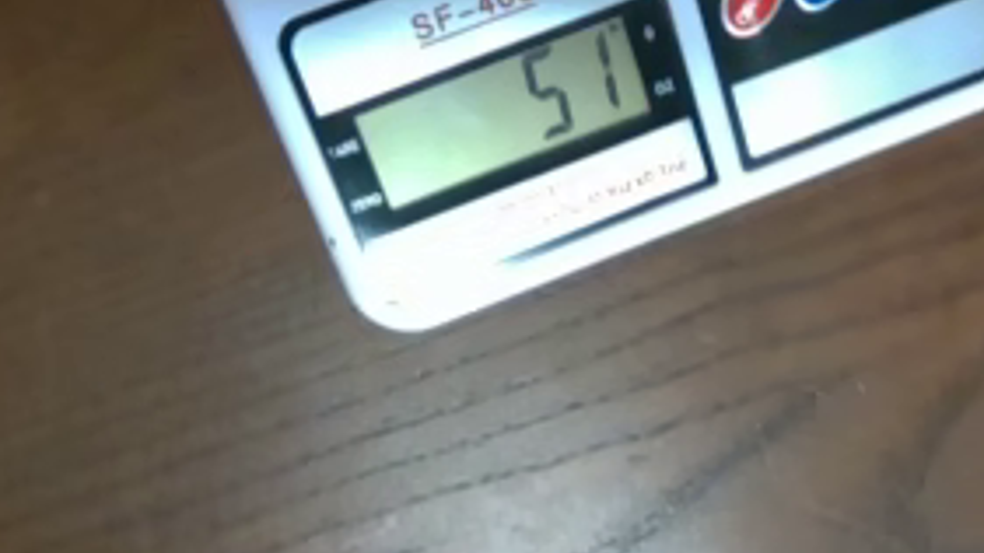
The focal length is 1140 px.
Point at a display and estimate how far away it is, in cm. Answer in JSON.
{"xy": [537, 99], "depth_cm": 20.7}
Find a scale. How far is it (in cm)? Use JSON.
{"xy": [607, 5], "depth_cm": 20.4}
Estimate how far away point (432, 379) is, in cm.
23.5
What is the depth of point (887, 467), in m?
0.256
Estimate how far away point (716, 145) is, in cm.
21.7
